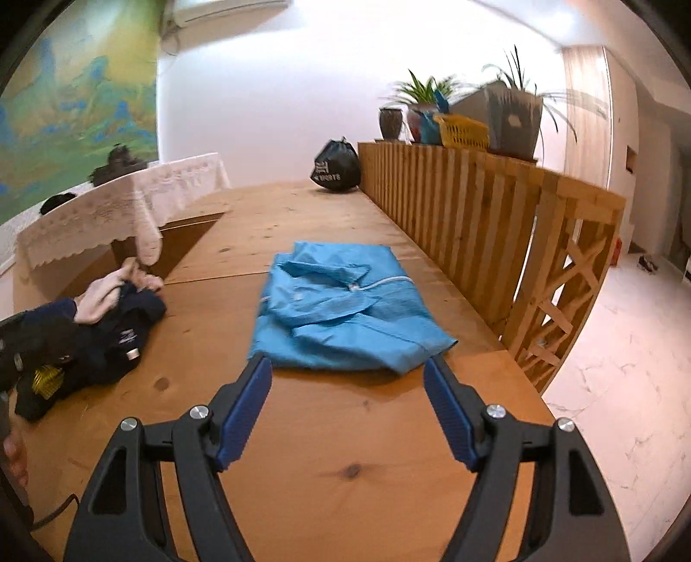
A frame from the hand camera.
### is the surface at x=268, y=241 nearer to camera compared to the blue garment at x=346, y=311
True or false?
False

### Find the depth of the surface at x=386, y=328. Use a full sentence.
The range from the camera to the surface at x=386, y=328 is 0.374 meters.

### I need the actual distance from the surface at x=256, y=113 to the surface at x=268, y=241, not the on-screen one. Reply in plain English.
Straight-line distance, the surface at x=256, y=113 to the surface at x=268, y=241: 1.096 meters.

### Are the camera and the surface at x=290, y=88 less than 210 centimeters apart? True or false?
True

